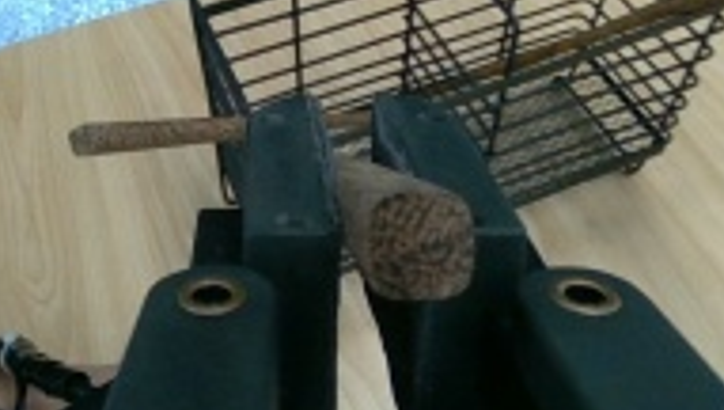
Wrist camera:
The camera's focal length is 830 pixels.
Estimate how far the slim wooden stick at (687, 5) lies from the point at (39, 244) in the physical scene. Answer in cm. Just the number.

31.4

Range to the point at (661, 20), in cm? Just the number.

32.7

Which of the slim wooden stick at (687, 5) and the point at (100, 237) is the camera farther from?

point at (100, 237)

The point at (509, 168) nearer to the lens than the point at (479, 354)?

No

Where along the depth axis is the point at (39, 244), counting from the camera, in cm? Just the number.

40.7

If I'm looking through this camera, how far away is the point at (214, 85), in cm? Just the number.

33.7

